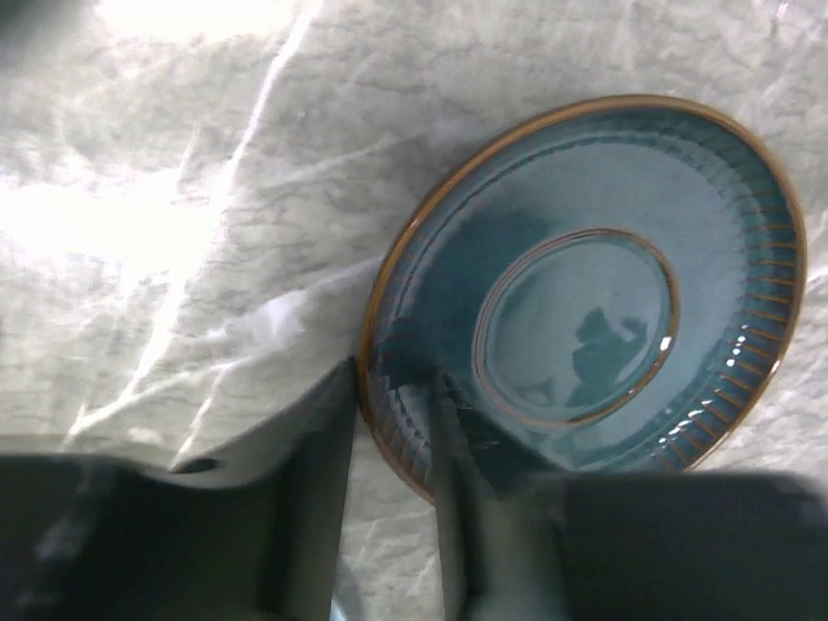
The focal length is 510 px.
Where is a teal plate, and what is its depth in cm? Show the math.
Pixel: (599, 277)
Edges: (368, 314), (805, 266)
Size in pixels = √((805 − 368)² + (314 − 266)²) = 440 px
Physical size ≈ 13.9 cm
Depth = focal length × physical size ÷ size in pixels = 510 × 13.9 ÷ 440 = 16.1 cm
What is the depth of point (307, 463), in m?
0.097
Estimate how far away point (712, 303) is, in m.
0.164
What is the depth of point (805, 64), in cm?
14.4
